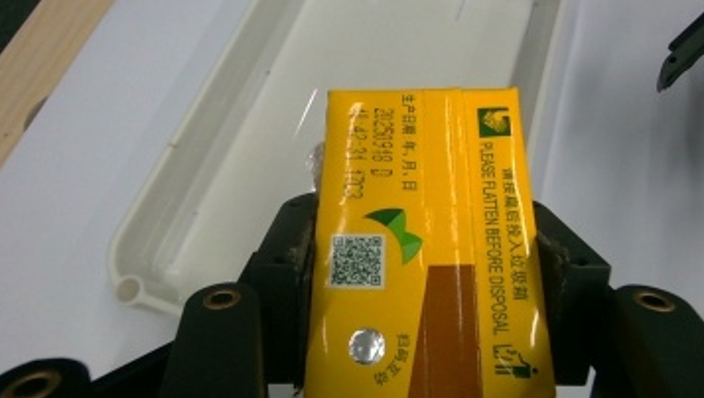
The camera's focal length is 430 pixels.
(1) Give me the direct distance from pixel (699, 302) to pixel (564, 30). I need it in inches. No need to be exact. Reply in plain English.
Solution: The distance of pixel (699, 302) from pixel (564, 30) is about 8 inches.
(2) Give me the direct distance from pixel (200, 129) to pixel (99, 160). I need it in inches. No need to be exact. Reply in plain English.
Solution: The distance of pixel (200, 129) from pixel (99, 160) is about 3 inches.
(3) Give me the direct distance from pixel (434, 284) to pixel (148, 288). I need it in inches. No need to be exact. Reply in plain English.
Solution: The distance of pixel (434, 284) from pixel (148, 288) is about 8 inches.
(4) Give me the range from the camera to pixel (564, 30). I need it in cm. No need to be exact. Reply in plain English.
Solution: The distance between the lens and pixel (564, 30) is 31 centimetres.
